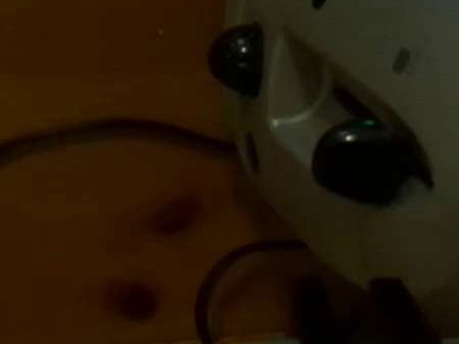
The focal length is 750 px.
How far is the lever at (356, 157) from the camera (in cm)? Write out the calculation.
Actual size ≈ 2.3 cm
Edges: (320, 138), (406, 184)
Size in the image = sqrt((406 - 320)^2 + (184 - 138)^2) = 98 px
Distance = focal length * actual size / size in the image = 750 * 2.3 / 98 = 17.6 cm
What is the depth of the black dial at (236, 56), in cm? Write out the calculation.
Actual size ≈ 2.2 cm
Edges: (236, 26), (236, 92)
Size in the image = 92 - 26 = 66 px
Distance = focal length * actual size / size in the image = 750 * 2.2 / 66 = 25.0 cm
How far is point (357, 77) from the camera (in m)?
0.193
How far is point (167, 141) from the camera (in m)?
0.339
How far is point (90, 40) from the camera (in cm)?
30.8
